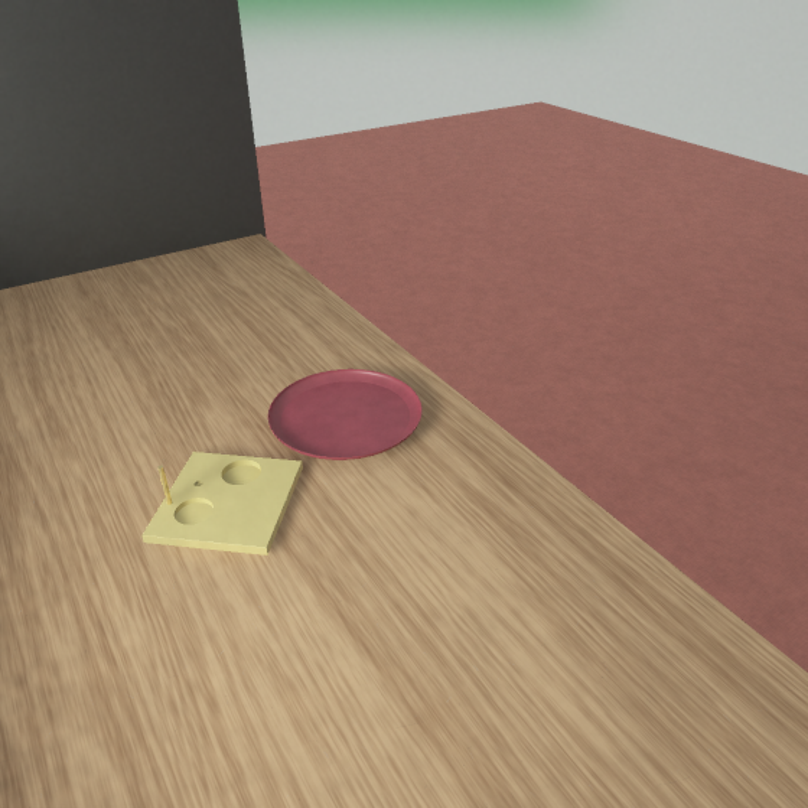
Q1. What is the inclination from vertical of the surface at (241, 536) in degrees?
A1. 90

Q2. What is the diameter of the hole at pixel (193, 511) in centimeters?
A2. 4.4

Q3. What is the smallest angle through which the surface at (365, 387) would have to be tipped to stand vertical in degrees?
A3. 88

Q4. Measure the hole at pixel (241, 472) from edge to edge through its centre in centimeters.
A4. 4.8

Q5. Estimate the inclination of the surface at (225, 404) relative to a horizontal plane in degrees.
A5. 0

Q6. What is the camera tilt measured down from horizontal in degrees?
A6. 35

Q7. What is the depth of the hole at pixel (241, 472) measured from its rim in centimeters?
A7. 0.8

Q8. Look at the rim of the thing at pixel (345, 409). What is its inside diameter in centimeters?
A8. 20.6

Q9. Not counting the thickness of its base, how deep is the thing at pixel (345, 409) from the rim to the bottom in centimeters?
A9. 1.1

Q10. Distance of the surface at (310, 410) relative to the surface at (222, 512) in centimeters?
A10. 22.5

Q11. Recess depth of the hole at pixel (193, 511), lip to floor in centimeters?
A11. 0.7

